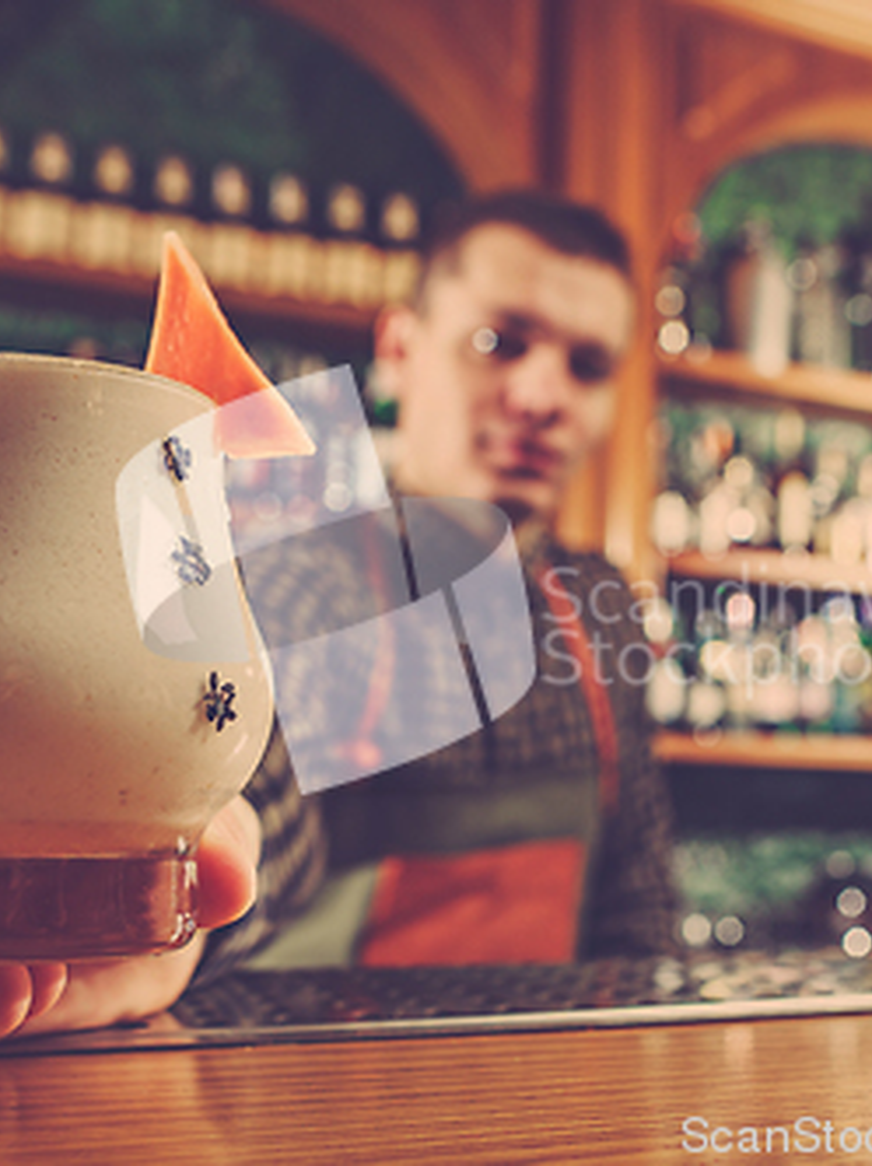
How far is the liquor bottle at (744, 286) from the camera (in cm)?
295.1
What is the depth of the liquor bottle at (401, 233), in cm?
261.4
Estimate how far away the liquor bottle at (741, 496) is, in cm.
297.5
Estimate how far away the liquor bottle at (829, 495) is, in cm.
310.0
